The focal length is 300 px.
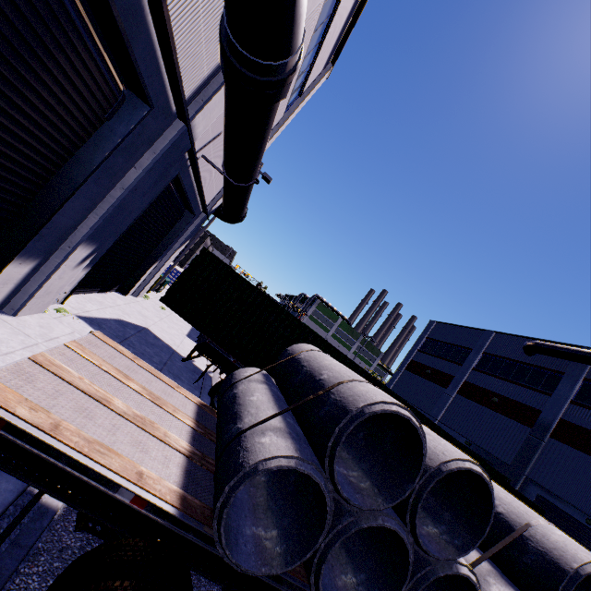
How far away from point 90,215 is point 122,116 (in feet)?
6.44

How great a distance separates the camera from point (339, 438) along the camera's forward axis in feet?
7.10

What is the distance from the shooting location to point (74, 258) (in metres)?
5.82

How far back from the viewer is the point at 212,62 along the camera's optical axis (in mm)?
5641

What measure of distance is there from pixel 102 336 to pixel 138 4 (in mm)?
3940

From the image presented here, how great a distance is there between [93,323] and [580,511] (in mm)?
25148

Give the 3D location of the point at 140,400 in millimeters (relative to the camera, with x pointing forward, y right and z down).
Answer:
(3021, -1582, 1072)

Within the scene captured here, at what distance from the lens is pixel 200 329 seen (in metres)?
9.09

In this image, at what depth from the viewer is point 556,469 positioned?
1817cm

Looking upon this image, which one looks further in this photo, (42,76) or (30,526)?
(42,76)

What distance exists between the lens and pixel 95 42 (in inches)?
146

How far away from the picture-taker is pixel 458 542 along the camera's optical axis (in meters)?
2.56

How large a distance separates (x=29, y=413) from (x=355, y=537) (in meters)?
3.00

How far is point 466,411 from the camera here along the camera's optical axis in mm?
25328

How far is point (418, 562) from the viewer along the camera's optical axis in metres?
2.48

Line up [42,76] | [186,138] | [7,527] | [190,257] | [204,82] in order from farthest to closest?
[190,257]
[186,138]
[204,82]
[42,76]
[7,527]

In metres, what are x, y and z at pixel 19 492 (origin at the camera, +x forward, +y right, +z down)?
(2.86, -2.66, 1.91)

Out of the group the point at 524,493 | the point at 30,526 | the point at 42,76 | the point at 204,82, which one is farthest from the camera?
the point at 524,493

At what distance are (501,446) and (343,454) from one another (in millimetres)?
25249

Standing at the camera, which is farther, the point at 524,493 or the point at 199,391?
the point at 524,493

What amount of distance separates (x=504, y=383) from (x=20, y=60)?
30710 mm

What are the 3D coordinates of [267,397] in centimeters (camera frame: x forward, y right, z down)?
(320, -30, 110)

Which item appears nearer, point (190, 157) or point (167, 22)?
point (167, 22)
